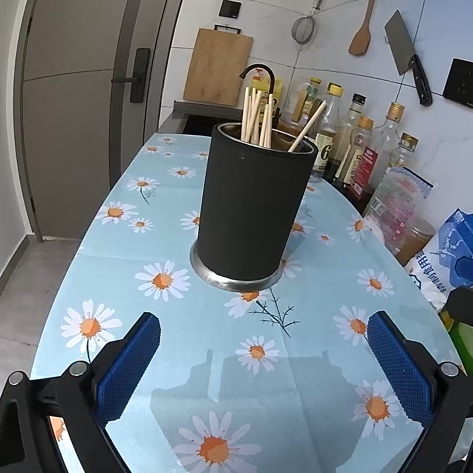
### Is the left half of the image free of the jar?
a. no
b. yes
b

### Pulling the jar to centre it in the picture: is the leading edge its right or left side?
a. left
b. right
a

